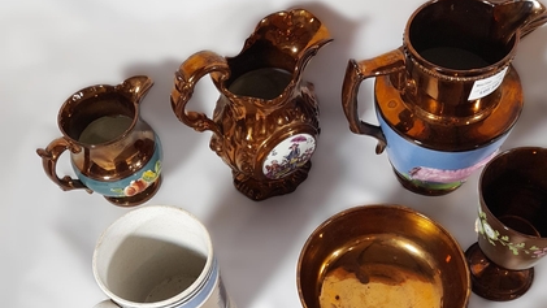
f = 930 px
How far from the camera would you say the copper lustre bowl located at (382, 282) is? Around 81.4 cm.
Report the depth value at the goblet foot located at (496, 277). Around 80.3 cm.
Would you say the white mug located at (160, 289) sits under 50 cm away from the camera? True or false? False.
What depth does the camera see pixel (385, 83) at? Around 77.6 cm.
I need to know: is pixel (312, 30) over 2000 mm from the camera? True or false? False.
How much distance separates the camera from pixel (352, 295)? Around 80.6 cm.
